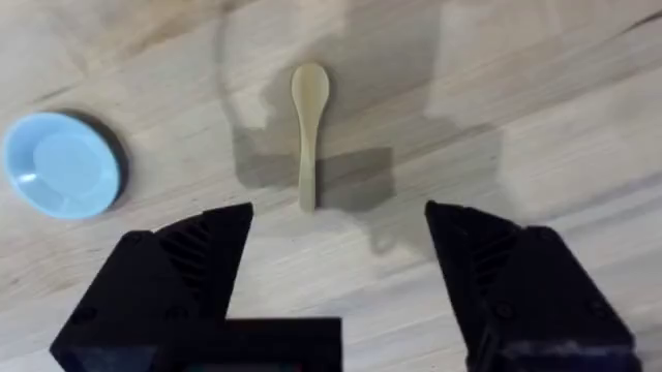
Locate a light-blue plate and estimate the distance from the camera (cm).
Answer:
[62, 163], 26.5 cm

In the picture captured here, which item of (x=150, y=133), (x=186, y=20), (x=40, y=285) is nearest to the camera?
(x=186, y=20)

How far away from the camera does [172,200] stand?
281mm

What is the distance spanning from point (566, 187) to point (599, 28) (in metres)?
0.110

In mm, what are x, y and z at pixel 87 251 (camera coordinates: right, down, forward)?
(-194, 56, 295)

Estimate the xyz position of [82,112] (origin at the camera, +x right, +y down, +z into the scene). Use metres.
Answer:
(-0.173, -0.047, 0.258)

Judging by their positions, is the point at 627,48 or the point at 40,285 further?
the point at 40,285

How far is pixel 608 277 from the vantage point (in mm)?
307

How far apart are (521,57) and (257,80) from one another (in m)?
0.175

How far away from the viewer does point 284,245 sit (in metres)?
0.295

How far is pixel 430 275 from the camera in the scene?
0.306 metres

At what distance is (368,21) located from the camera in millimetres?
241

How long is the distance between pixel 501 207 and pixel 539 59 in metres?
0.107

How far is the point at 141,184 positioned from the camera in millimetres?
276

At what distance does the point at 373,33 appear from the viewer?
243mm

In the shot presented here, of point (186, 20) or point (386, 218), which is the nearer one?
point (186, 20)

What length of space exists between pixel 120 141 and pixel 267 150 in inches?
4.04

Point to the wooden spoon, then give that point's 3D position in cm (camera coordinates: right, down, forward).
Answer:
[308,127], at (-1.8, -3.6, 25.8)

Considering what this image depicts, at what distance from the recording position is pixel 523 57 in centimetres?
24.9
